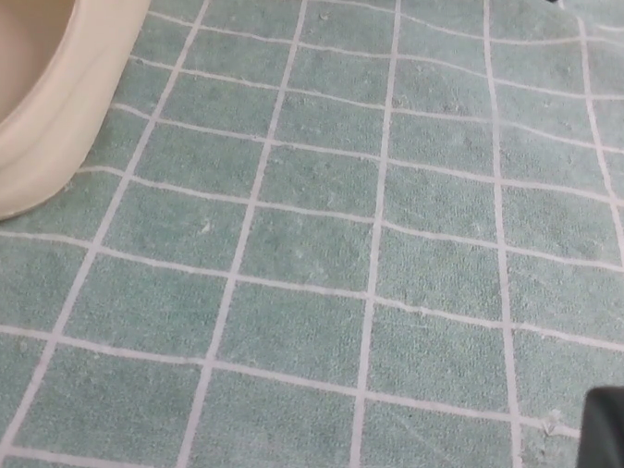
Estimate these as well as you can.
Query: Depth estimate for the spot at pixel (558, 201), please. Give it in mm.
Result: about 353 mm
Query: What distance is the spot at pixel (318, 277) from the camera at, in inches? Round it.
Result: about 12 in
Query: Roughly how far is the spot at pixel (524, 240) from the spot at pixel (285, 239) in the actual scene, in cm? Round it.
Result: about 10 cm
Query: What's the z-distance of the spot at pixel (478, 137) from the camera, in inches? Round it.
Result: about 15 in
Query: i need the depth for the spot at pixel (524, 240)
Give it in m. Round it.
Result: about 0.33 m
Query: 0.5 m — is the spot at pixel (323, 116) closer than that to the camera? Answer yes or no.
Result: yes
